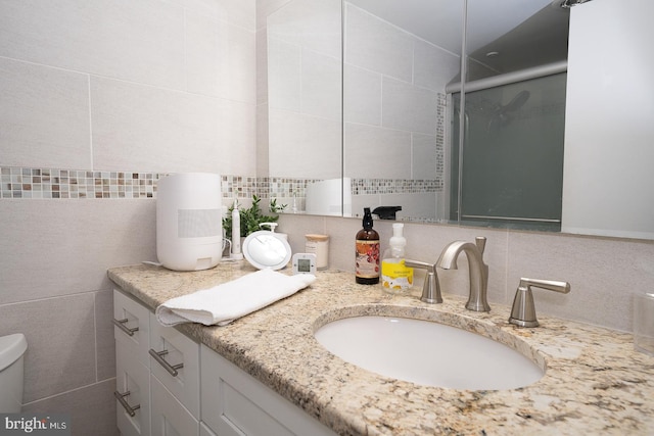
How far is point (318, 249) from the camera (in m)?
1.171
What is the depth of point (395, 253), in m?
0.896
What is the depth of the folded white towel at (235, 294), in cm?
78.8
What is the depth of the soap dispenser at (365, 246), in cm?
97.4
